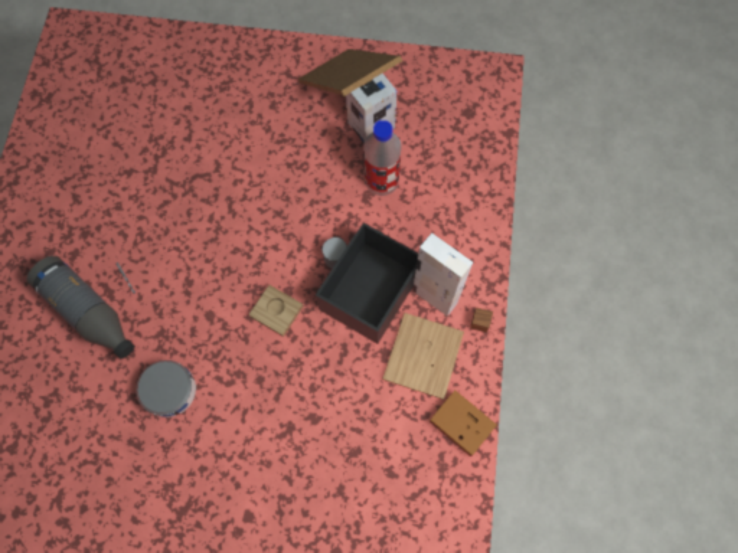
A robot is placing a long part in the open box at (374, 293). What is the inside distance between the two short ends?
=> 13.2 cm
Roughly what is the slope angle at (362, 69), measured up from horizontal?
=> 44°
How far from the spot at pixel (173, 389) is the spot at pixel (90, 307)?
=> 18.3 cm
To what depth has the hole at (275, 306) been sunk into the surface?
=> 1.3 cm
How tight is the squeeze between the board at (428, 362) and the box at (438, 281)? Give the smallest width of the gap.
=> 1.7 cm
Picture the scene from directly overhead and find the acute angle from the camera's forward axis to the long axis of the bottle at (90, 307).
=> 47°
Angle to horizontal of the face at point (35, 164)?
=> 0°
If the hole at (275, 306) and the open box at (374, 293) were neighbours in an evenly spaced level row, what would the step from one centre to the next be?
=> 15.6 cm
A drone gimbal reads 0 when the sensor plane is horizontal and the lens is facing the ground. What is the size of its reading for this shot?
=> 19°
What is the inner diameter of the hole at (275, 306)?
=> 3.0 cm
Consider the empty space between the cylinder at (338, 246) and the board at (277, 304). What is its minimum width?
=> 7.9 cm
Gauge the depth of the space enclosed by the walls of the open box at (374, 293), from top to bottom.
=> 7.8 cm
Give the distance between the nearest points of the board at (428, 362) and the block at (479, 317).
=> 1.2 cm
